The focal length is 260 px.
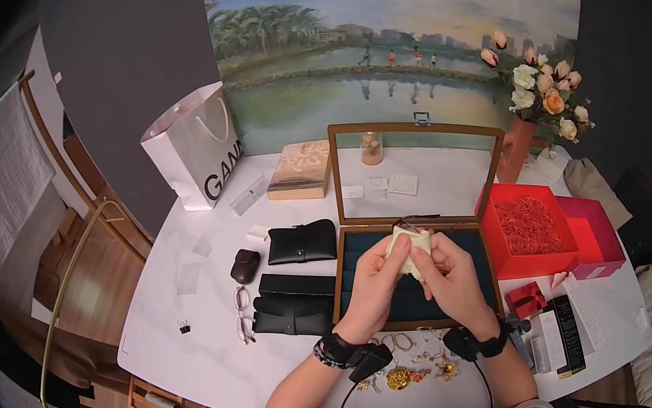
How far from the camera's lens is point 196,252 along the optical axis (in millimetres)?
684

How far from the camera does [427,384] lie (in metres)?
0.37

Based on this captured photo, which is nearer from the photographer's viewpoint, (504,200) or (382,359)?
(382,359)

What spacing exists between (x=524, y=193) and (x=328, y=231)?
55.1 cm

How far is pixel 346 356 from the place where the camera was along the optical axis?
0.30 m

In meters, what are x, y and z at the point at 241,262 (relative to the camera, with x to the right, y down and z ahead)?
(-0.203, 0.134, 0.583)

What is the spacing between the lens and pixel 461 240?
573mm

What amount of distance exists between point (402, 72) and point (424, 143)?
0.27 metres

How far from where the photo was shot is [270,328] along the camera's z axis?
0.47m

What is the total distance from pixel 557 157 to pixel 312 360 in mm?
1033

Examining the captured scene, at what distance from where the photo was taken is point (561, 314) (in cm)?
33.9

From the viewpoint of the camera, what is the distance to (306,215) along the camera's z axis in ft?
2.29

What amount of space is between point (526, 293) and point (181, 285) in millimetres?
868

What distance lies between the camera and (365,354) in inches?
11.44

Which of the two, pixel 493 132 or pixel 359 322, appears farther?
pixel 493 132

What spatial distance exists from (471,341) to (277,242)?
1.622ft

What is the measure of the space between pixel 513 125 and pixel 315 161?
614 mm

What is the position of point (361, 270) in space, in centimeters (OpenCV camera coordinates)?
(4.5, 8.4, 32.0)

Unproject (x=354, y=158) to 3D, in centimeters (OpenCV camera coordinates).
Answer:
(9.6, -15.6, 86.7)

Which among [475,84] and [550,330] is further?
[475,84]

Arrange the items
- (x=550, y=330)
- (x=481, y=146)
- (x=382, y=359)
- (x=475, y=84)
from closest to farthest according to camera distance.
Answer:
1. (x=382, y=359)
2. (x=550, y=330)
3. (x=475, y=84)
4. (x=481, y=146)

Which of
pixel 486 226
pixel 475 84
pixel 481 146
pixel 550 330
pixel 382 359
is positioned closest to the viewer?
pixel 382 359

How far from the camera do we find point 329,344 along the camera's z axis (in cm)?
30.5
